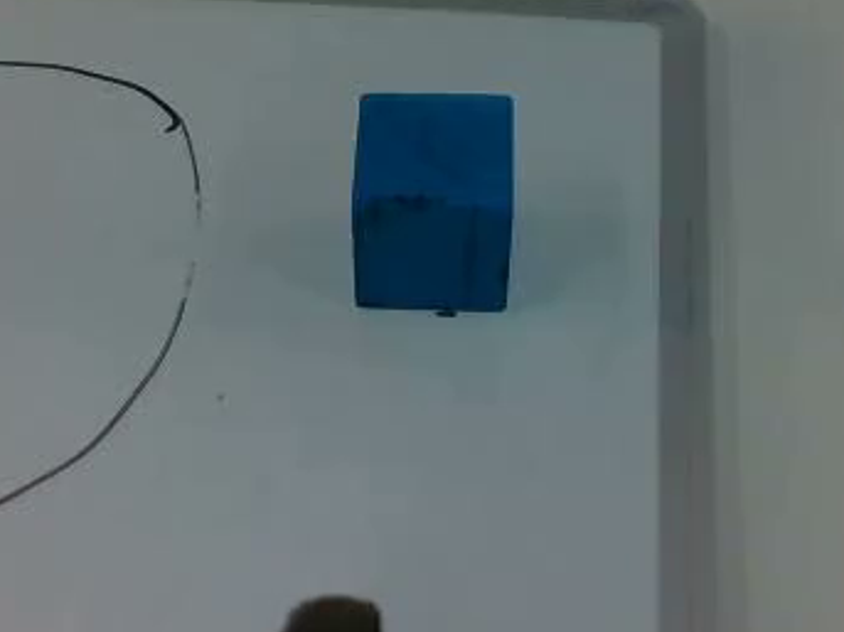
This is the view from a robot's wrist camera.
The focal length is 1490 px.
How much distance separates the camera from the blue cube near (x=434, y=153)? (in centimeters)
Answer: 45.8 centimeters
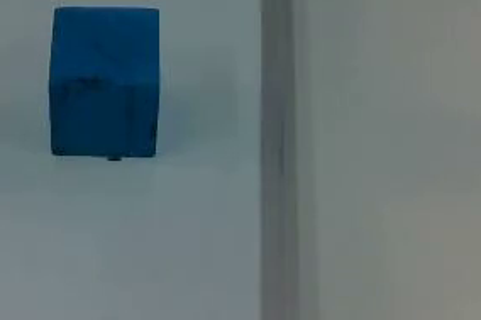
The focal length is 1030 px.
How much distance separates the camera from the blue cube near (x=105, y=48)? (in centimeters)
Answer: 45.8 centimeters
